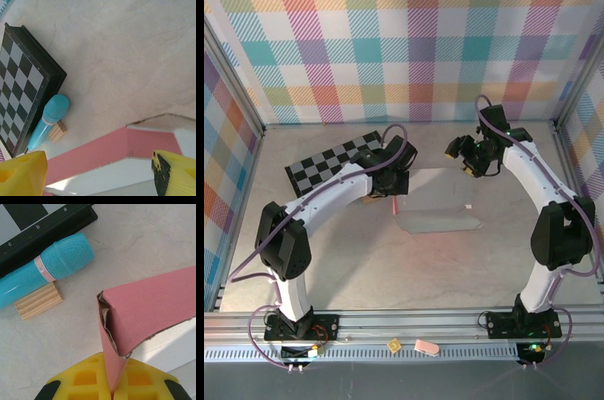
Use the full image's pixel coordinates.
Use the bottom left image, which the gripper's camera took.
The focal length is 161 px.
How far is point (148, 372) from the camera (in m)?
0.07
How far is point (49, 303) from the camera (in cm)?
21.9
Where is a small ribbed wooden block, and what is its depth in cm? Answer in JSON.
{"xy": [38, 301], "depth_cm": 21.8}
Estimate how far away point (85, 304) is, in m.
0.24
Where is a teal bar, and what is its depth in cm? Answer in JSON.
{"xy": [35, 281], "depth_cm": 20.1}
